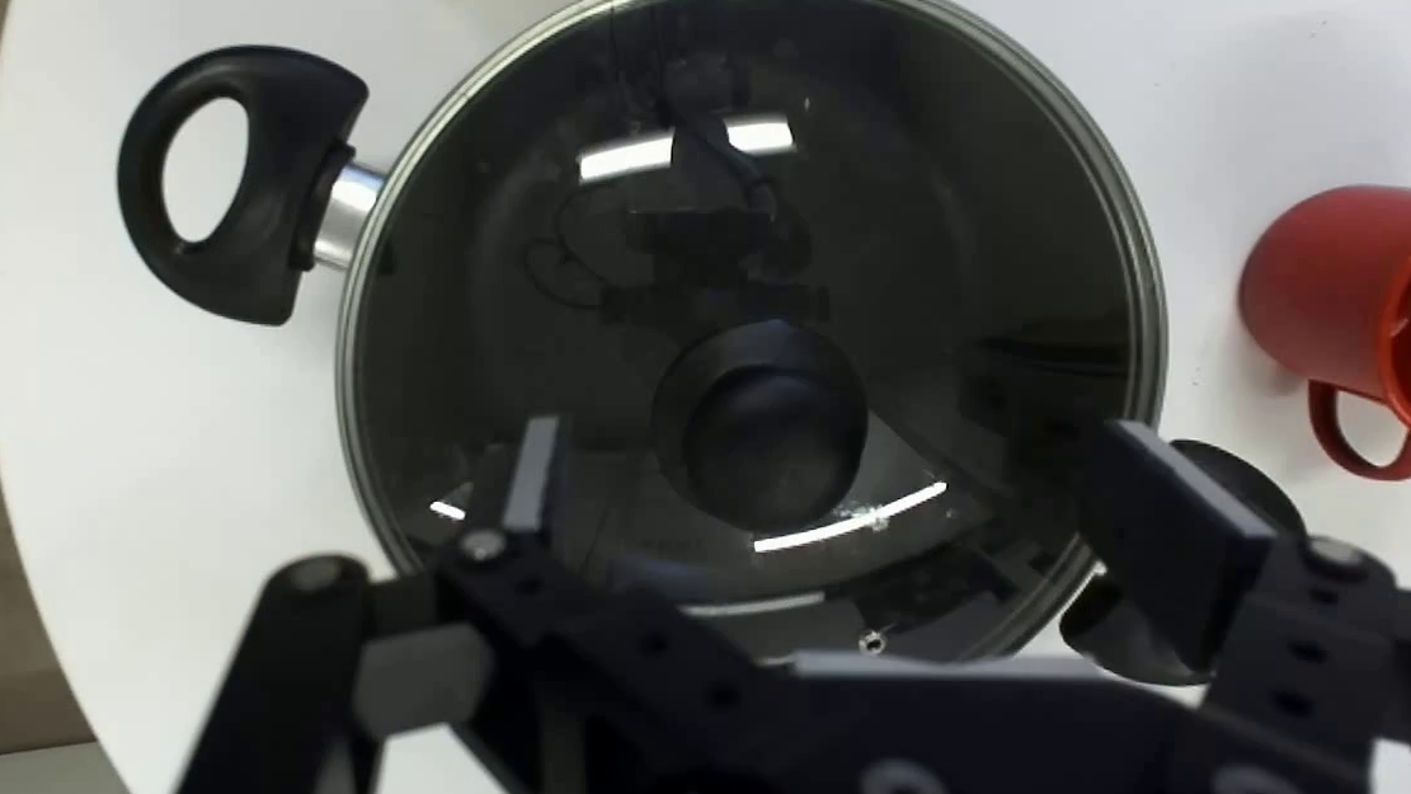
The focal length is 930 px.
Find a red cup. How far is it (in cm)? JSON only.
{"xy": [1349, 286], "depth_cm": 33.0}
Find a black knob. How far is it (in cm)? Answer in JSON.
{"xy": [762, 400], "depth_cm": 23.7}
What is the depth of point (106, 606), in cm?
42.9
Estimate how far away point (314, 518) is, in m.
0.42
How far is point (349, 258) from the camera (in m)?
0.29
